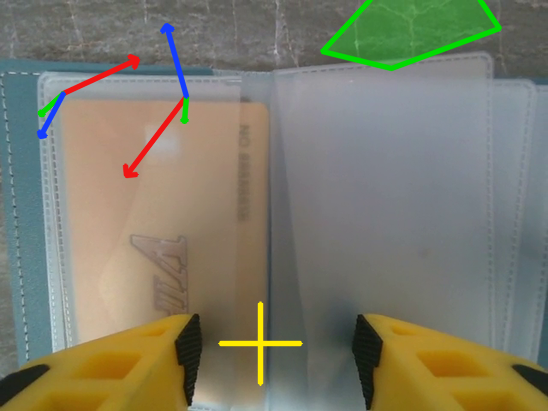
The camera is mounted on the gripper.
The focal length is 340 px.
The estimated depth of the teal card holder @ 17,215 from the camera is 10 centimetres.
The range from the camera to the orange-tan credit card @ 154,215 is 9 centimetres.
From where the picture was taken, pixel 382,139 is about 9 centimetres away.
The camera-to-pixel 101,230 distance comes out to 9 centimetres.
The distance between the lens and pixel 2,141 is 10 centimetres.
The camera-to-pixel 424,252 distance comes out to 9 centimetres.
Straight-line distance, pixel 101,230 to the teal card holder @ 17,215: 3 centimetres.
